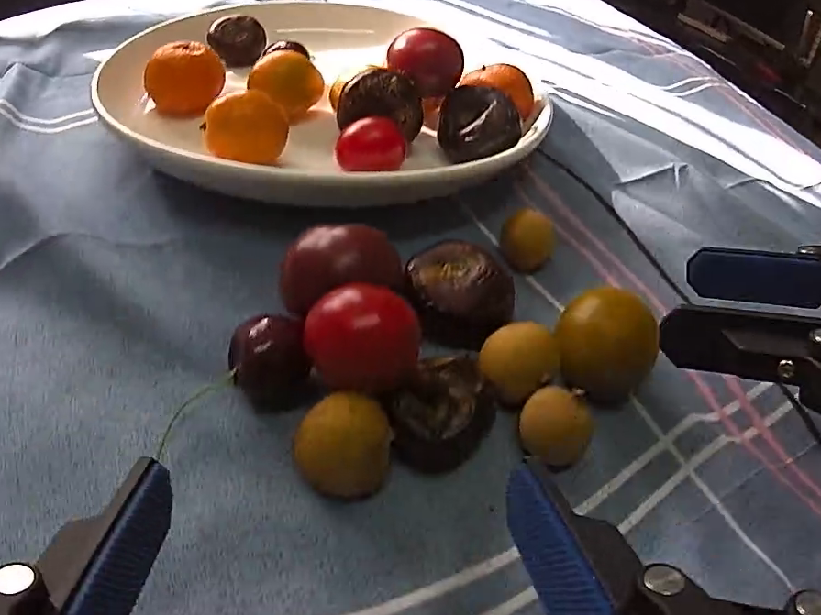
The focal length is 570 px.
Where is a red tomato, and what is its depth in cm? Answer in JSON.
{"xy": [360, 336], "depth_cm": 15.1}
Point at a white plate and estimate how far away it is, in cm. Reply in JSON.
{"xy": [345, 38], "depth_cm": 37.2}
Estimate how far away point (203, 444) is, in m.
0.165
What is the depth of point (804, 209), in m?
0.294
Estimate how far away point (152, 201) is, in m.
0.247
